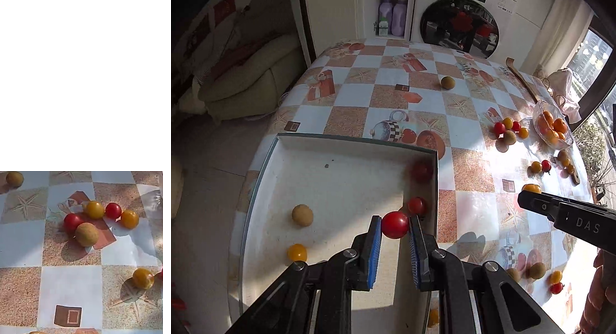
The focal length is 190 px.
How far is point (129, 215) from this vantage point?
211mm

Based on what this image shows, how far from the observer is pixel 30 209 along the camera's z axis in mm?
248

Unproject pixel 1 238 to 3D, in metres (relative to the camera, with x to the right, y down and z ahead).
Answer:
(-0.099, -0.021, 0.228)

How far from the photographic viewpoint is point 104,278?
0.632ft

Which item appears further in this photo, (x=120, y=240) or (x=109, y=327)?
(x=120, y=240)

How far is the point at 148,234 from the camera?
8.60 inches

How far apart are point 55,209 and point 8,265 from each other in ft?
0.309

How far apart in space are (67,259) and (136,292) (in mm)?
80

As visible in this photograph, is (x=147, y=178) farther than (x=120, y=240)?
Yes

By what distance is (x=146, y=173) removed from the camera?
0.913ft

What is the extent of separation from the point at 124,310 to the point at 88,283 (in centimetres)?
4.5

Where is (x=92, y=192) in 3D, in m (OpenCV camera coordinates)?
(0.018, -0.083, 0.256)

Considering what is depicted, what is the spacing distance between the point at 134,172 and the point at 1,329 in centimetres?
28.8

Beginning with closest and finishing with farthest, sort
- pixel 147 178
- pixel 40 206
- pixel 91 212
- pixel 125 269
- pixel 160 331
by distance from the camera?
pixel 160 331, pixel 125 269, pixel 91 212, pixel 40 206, pixel 147 178

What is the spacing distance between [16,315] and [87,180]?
8.23 inches

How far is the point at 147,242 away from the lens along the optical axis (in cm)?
21.3

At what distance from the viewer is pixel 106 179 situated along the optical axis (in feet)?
0.887

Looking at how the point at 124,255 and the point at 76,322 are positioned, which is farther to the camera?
the point at 124,255

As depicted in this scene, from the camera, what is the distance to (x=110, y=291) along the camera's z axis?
185mm

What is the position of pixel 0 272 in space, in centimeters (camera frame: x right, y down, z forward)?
(-9.2, 2.1, 20.2)

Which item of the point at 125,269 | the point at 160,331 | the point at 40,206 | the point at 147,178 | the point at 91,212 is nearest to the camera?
the point at 160,331

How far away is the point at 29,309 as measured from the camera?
0.179 metres
